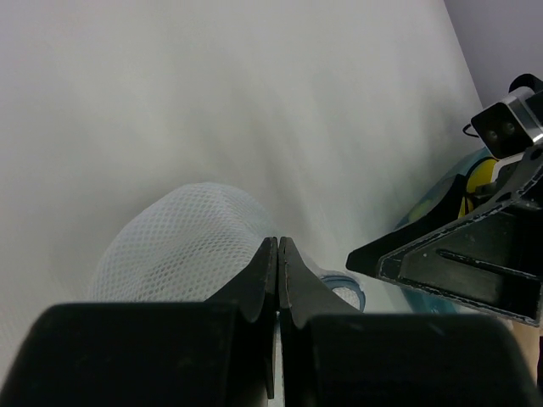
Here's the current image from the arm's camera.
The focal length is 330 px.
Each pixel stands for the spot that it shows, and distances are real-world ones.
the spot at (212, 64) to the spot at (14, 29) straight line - 168 millimetres
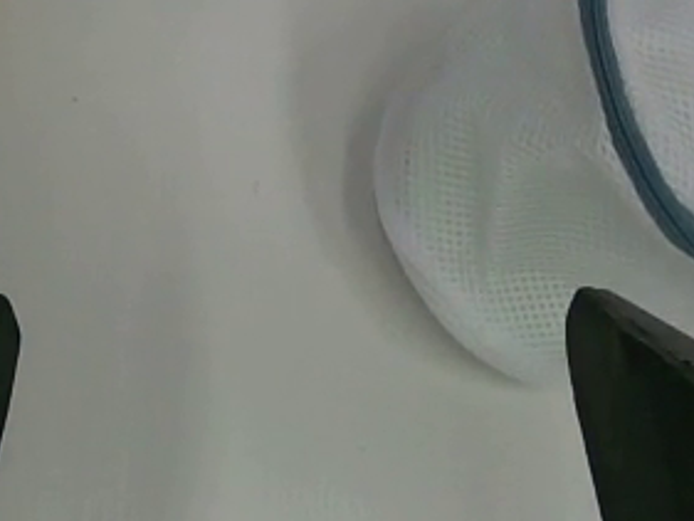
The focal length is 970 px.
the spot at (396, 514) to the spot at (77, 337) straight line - 148 millimetres
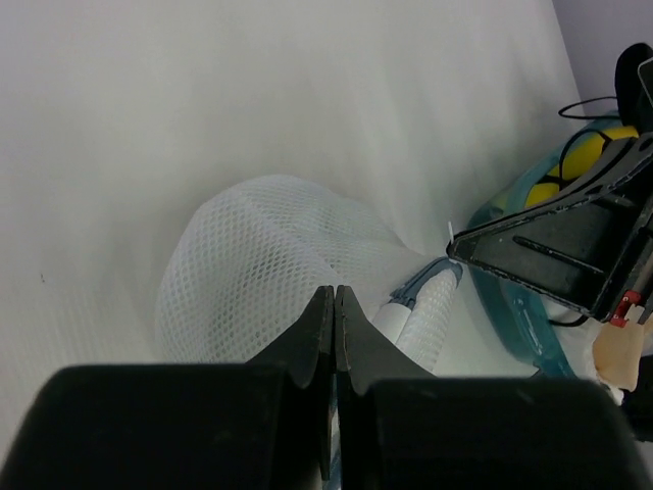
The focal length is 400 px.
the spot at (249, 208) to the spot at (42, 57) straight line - 171 millimetres
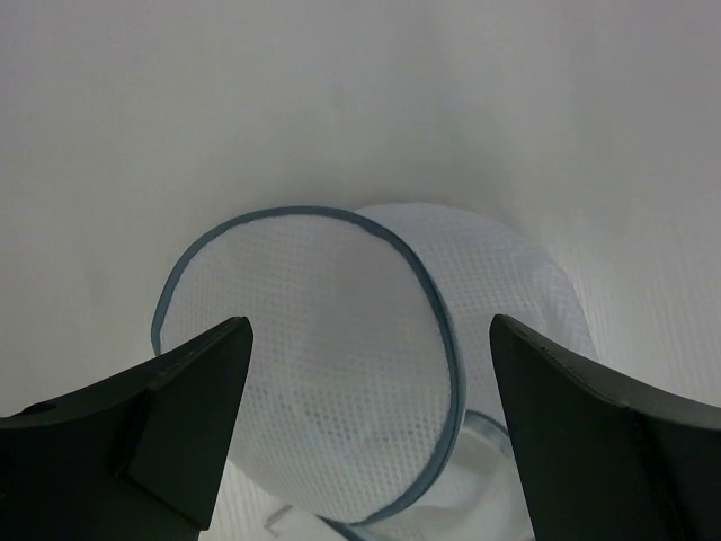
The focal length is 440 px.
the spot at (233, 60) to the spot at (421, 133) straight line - 112 millimetres
